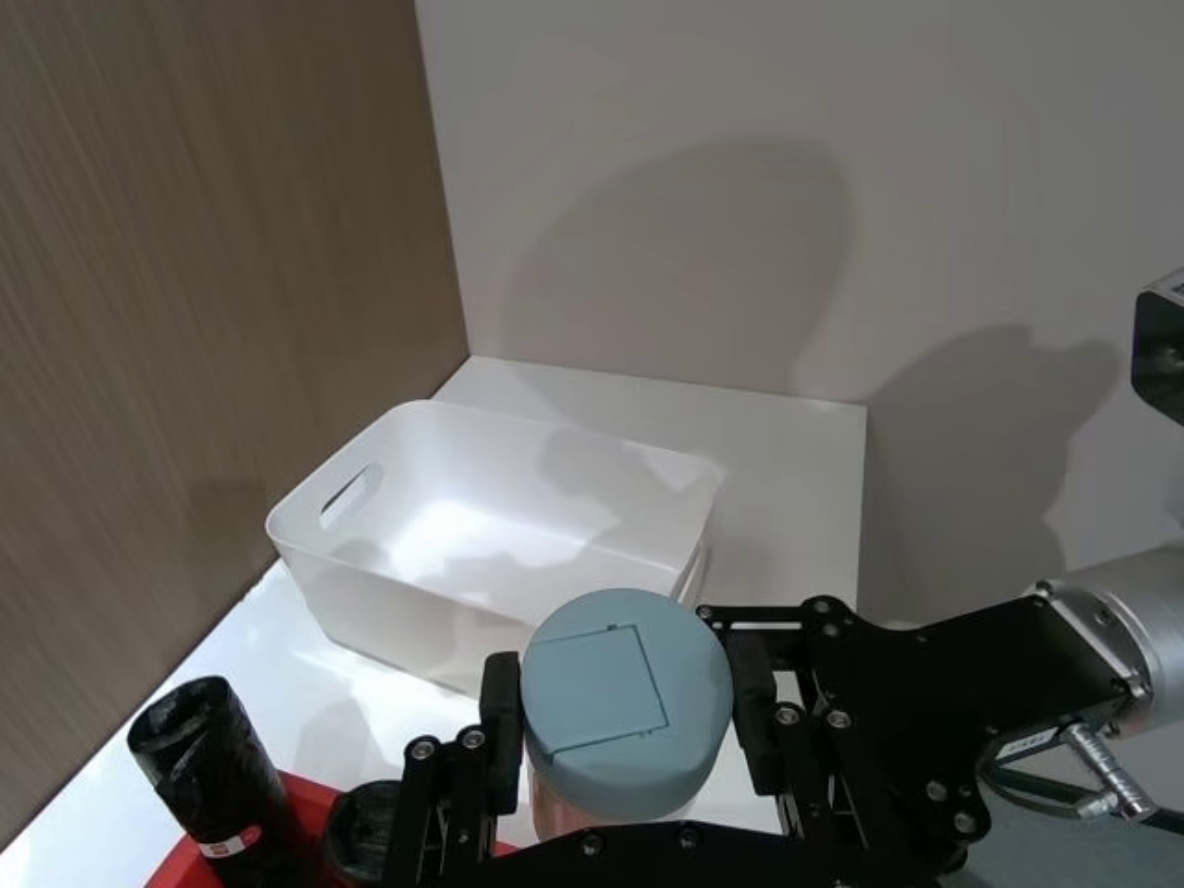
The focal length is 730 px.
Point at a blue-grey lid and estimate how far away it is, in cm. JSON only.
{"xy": [626, 679], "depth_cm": 17.5}
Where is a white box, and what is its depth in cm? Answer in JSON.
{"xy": [437, 537], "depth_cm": 66.6}
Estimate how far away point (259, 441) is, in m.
0.616
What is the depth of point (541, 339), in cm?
89.6
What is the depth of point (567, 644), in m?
0.181
